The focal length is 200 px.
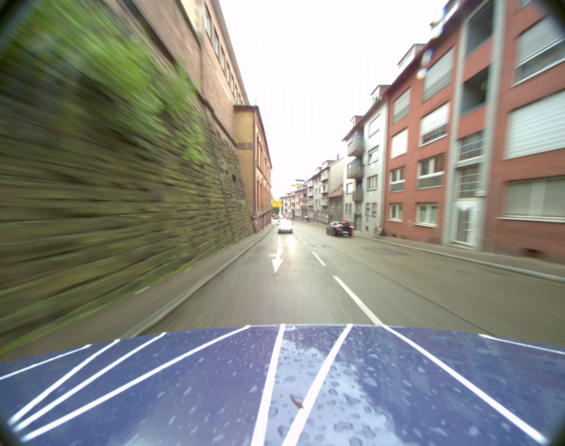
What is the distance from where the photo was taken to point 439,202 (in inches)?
441

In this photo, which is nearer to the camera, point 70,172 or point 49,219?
point 49,219

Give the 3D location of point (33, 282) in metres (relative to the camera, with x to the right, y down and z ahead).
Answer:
(-3.26, 0.75, 2.58)

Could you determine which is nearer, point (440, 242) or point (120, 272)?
point (120, 272)

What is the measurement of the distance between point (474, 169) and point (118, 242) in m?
14.3

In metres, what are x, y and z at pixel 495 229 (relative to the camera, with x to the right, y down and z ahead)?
(8.82, 0.18, 8.25)

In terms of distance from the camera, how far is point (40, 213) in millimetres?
2835

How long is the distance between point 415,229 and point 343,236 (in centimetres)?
707

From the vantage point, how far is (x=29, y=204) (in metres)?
2.72

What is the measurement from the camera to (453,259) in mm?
8216

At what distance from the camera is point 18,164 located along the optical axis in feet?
8.85

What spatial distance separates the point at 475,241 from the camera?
9258 millimetres

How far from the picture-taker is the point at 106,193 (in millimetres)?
3966

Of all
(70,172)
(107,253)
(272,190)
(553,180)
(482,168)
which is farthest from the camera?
(272,190)

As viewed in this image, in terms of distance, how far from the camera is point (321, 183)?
47.1 m

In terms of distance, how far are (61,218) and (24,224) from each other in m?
0.41

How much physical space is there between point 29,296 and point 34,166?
1817 mm

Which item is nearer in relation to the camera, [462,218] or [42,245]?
[42,245]

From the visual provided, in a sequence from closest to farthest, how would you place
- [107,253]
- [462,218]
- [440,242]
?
[107,253], [462,218], [440,242]

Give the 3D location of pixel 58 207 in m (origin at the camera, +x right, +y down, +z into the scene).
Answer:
(-3.48, -0.27, 3.07)

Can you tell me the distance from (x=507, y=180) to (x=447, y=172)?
307 centimetres

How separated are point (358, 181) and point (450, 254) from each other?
1714 cm

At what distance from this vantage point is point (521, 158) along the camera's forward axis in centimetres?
746
